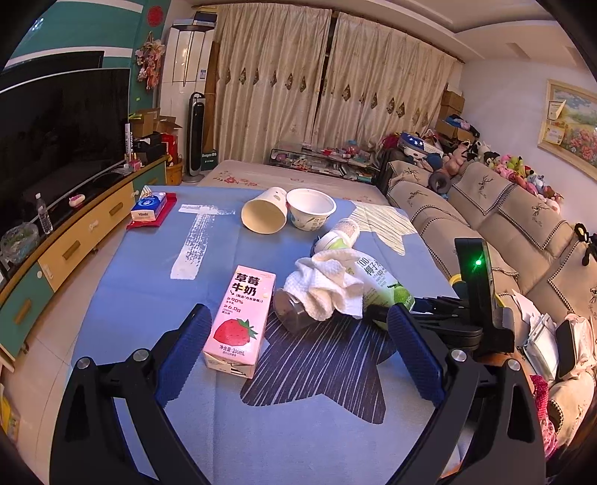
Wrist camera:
As for pixel (x=443, y=260) and pixel (x=120, y=281), the farther away is pixel (x=443, y=260).
The depth at pixel (x=294, y=402) is nineteen centimetres.
The depth of pixel (x=455, y=113) is two hundred five centimetres.
Of pixel (x=257, y=64) and pixel (x=460, y=291), the one sitting further away is pixel (x=257, y=64).
The actual distance between pixel (x=294, y=402) and pixel (x=455, y=113) is close to three hundred thirty-two centimetres.
The segment joining pixel (x=120, y=281) and pixel (x=460, y=291) has a length of seventy-four centimetres.
The estimated distance from pixel (x=443, y=260) to pixel (x=255, y=325) is one hundred thirty-five centimetres.
